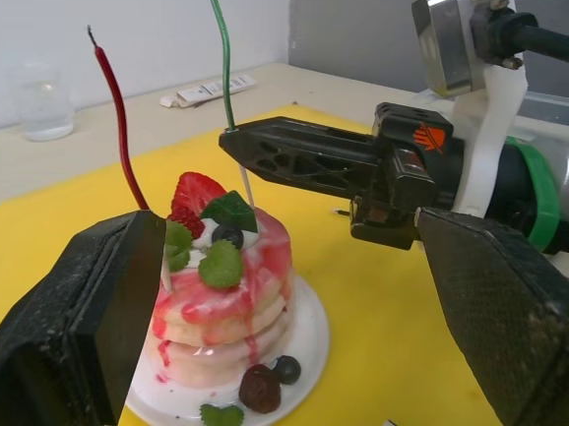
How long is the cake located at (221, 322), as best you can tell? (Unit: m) roughly 0.090 meters
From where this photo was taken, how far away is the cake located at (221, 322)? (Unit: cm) roughly 16.8 centimeters
